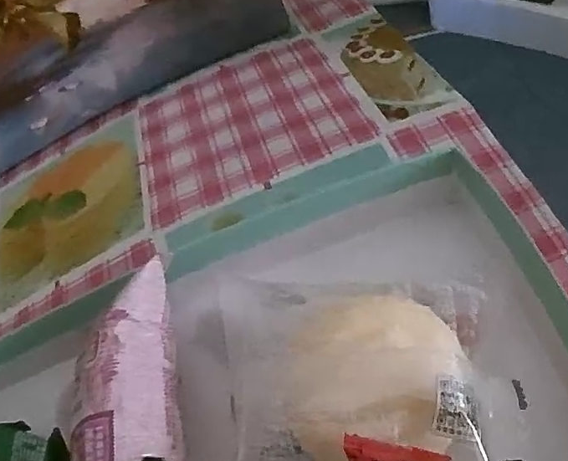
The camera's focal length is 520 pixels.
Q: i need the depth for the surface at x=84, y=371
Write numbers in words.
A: One hundred sixty-five millimetres.
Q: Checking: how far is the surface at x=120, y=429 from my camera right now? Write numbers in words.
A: One hundred forty-five millimetres.
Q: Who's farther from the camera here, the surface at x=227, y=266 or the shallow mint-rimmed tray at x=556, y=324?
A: The surface at x=227, y=266.
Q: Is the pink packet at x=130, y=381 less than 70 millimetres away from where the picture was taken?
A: No.
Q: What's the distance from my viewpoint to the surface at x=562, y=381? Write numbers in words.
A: One hundred forty-five millimetres.
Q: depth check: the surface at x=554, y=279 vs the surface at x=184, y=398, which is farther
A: The surface at x=184, y=398.
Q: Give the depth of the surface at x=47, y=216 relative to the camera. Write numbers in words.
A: Two hundred ninety-six millimetres.
